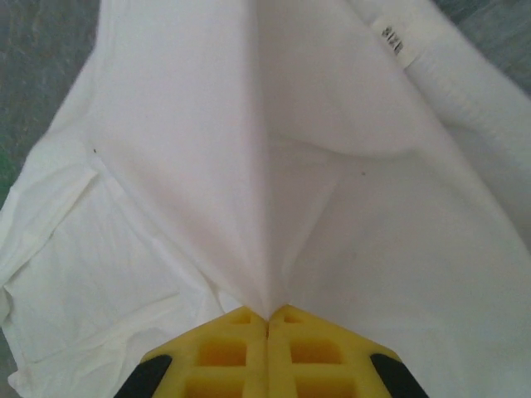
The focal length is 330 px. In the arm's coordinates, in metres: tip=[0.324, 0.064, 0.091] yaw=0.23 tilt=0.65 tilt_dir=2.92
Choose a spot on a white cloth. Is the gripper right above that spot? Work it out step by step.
White cloth: pixel (241, 151)
Going straight down, the gripper lands at: (359, 245)
Gap right in the image ≈ -0.065 m
Gap up in the image ≈ 0.043 m
Image right, in the arm's axes = (cos(yaw), sin(yaw)) = (cos(0.23), sin(0.23)) = (0.974, 0.228)
Image up, in the arm's axes = (-sin(yaw), cos(yaw)) = (-0.228, 0.974)
Move = gap right * image right + gap up * image up = -0.065 * (0.974, 0.228) + 0.043 * (-0.228, 0.974) = (-0.073, 0.027) m
New position = tip + move = (0.324, 0.064) + (-0.073, 0.027) = (0.251, 0.091) m
Length of the move = sqrt((-0.073)^2 + 0.027^2) = 0.078 m
Lined up (within 0.02 m)? 0.078 >= 0.02, so no
